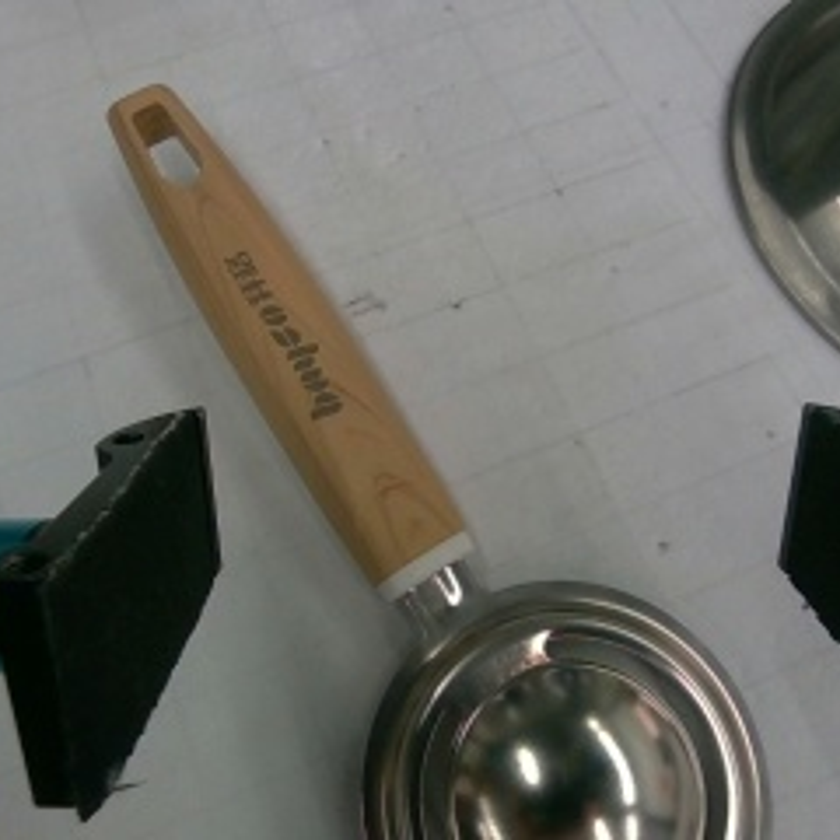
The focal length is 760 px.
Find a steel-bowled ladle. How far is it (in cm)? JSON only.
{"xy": [561, 726], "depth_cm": 13.6}
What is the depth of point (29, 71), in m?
0.201
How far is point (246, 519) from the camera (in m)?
0.157
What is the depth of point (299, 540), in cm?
15.5
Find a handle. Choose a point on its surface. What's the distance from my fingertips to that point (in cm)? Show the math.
Where the fingertips would meet: at (479, 463), depth: about 11.2 cm
Handle: at (292, 351), depth: about 14.5 cm
Forward = object depth - fingertip depth = 14.5 - 11.2 = 3.3 cm
Right of the fingertips: about -3.3 cm
Down from the fingertips: about -1.9 cm
Total distance = sqrt(forward^2 + right^2 + down^2) = sqrt(3.3^2 + (-3.3)^2 + (-1.9)^2) = 5.0 cm
